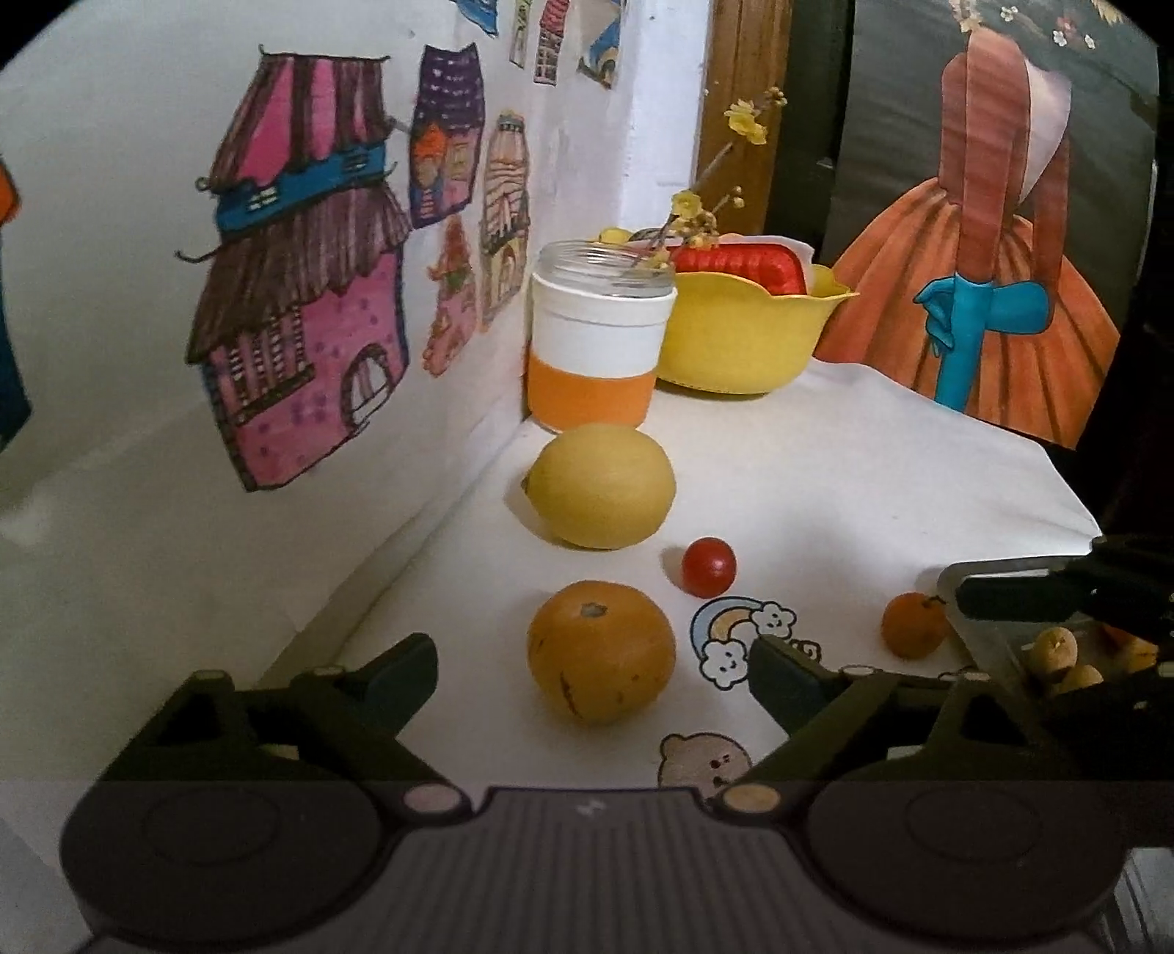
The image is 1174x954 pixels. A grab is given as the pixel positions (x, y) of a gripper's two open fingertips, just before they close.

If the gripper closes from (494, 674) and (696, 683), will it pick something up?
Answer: Yes

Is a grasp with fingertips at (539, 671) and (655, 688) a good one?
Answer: No

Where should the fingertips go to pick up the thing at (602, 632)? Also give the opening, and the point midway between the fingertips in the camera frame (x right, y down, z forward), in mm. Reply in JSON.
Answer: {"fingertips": [[497, 663], [696, 695]], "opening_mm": 69, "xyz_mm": [1, 58, 177]}

